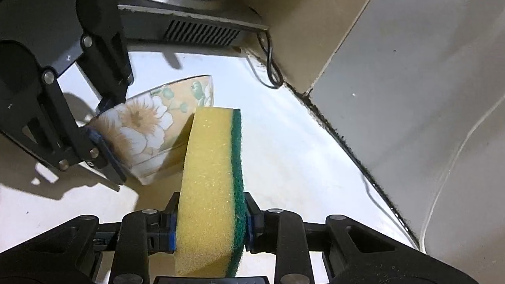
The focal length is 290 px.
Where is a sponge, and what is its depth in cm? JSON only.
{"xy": [210, 231], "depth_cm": 11.0}
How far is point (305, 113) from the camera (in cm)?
46.8
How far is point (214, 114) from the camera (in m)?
0.172
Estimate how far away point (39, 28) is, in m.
0.128
